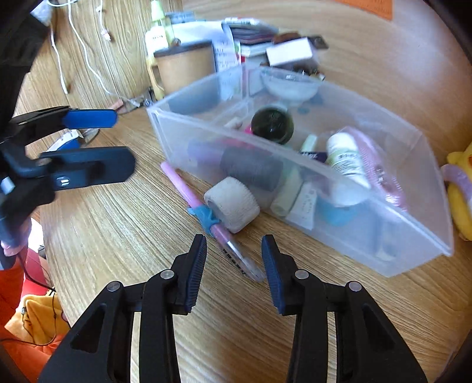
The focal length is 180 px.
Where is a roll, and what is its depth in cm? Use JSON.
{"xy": [230, 200], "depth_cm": 12.5}
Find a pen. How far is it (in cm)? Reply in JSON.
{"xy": [230, 246], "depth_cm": 12.6}
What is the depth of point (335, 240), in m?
0.120
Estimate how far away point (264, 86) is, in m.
0.219
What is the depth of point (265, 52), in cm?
22.7
